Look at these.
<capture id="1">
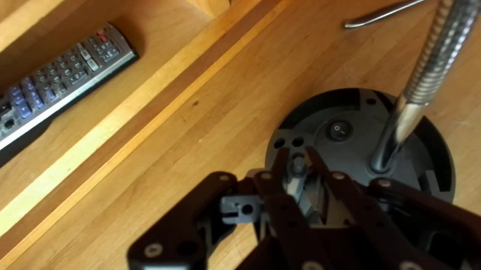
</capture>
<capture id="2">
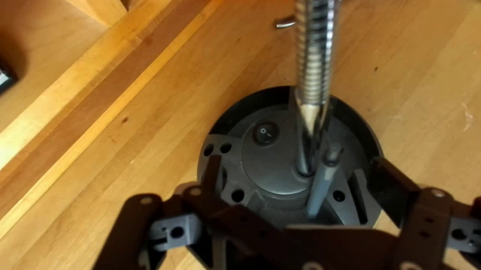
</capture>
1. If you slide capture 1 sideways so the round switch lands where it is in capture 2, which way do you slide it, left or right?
left
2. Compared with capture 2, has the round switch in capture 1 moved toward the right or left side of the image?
right
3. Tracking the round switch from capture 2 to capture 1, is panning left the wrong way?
yes
